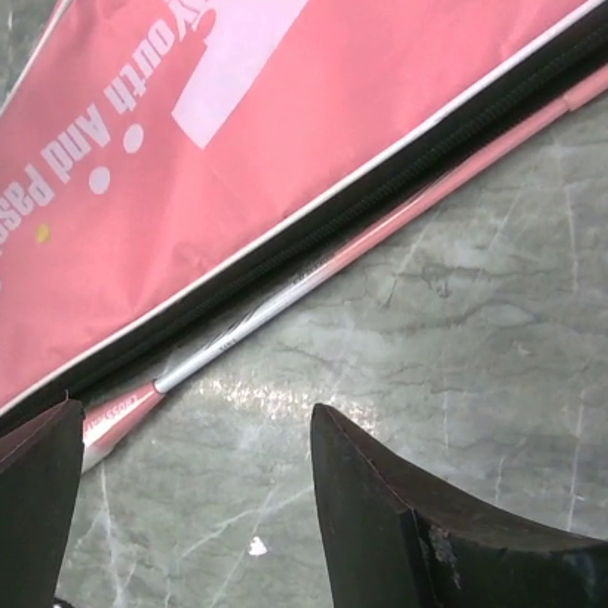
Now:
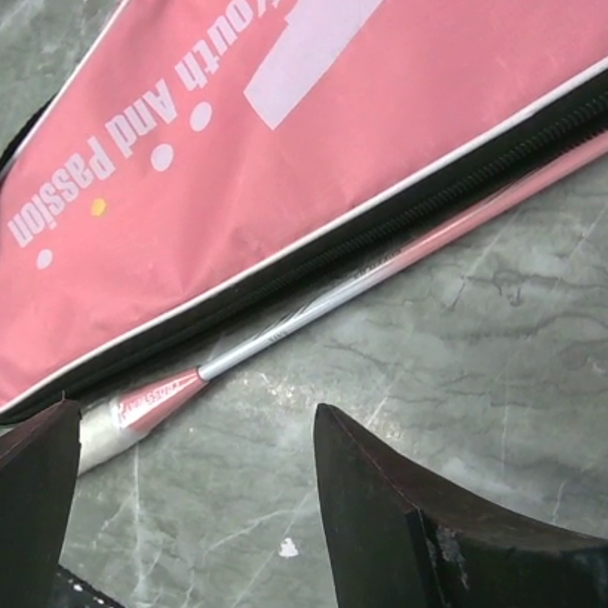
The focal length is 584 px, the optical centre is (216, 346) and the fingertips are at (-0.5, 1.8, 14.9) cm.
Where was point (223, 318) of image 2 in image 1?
[174, 331]
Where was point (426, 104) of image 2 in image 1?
[343, 116]
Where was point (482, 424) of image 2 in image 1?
[425, 411]
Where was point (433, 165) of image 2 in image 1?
[356, 172]
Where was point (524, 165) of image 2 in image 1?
[437, 167]
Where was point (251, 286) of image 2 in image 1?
[197, 299]
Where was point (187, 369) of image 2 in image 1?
[144, 384]
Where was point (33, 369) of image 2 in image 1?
out of view
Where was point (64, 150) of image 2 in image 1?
[2, 179]
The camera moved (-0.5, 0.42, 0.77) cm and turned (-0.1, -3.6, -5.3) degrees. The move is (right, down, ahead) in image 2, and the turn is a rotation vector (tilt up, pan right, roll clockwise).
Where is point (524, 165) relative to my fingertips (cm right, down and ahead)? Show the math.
Match in image 1: (437, 167)
Lens distortion: small
Without the rotation = (437, 167) rotated by (0.1, 3.6, 5.3) degrees = (496, 184)
Parallax in x = 496 - 524 = -28 px
Pixels from centre = 496 - 216 = 280 px
Depth = (focal length * move right - pixels from centre * move ahead) / parallax = (584 * (-0.5) - 280 * 0.77) / (-28) = (-292 - 215.6) / (-28) = -507.6 / (-28) = 18.1 cm
Right of the camera = (x - centre x) * depth / focal length = (524 - 216) * 18.1 / 584 = 9.5 cm
Down from the camera = (y - centre y) * depth / focal length = (165 - 346) * 18.1 / 584 = -5.6 cm
Offset = (right, down, depth) - fingertips = (9.5, -5.6, 18.1) - (-0.5, 1.8, 14.9) = (10.0, -7.4, 3.2) cm
Between the fingers? no
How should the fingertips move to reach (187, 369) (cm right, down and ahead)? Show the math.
Match in image 1: (144, 384)
Lens distortion: small
Without the rotation = (144, 384) rotated by (0.1, 3.6, 5.3) degrees = (178, 378)
Parallax in x = 178 - 187 = -9 px, too small to triangulate
Estimated depth ≈ 25.8 cm
Right of the camera = (x - centre x) * depth / focal length = (187 - 216) * 25.8 / 584 = -1.3 cm
Down from the camera = (y - centre y) * depth / focal length = (369 - 346) * 25.8 / 584 = 1.0 cm
Offset = (right, down, depth) - fingertips = (-1.3, 1.0, 25.8) - (-0.5, 1.8, 14.9) = (-0.8, -0.8, 10.9) cm
Between the fingers? no
